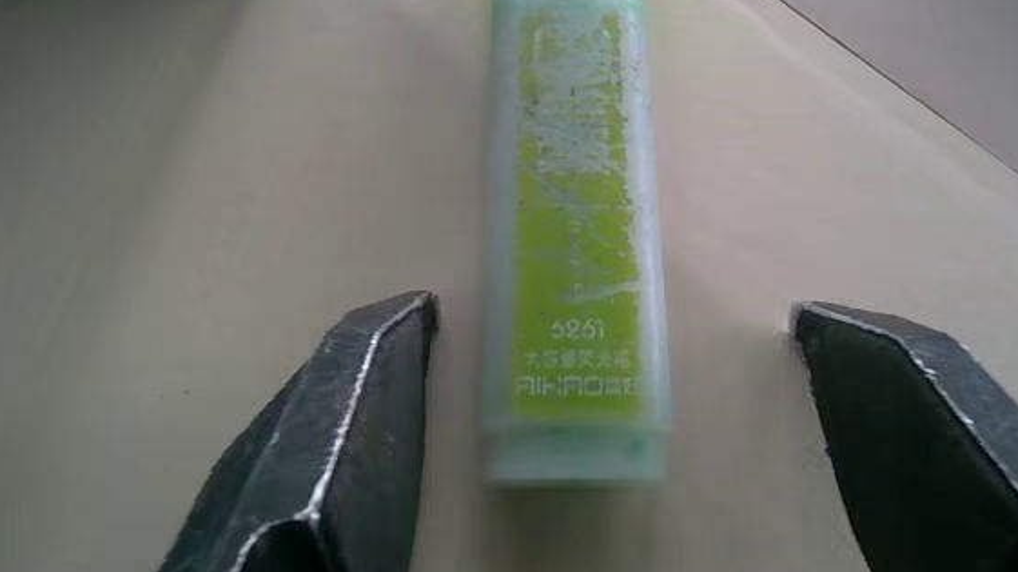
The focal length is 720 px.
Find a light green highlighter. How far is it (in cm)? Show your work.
Location: (574, 167)
Endpoints: (489, 158), (654, 158)
Size in the image = 654 − 489 = 165 px
Physical size ≈ 2.3 cm
Distance = focal length × physical size ÷ size in the image = 720 × 2.3 ÷ 165 = 10.0 cm
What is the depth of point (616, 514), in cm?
9.3
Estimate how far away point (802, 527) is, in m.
0.093
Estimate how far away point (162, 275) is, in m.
0.111
